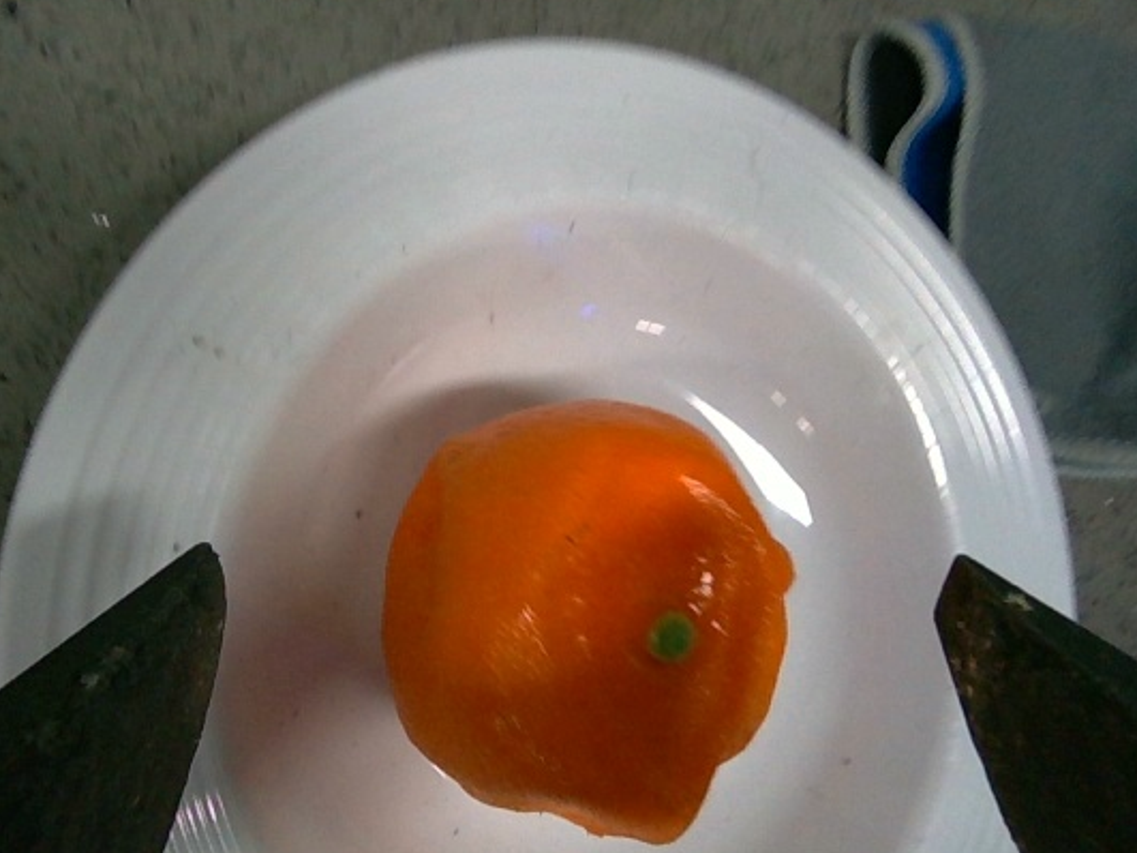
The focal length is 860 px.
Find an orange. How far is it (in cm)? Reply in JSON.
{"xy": [589, 575], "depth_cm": 12.2}
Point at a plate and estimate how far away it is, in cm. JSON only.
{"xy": [493, 230], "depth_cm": 16.5}
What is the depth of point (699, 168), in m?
0.180
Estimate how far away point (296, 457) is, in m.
0.149
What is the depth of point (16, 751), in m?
0.067
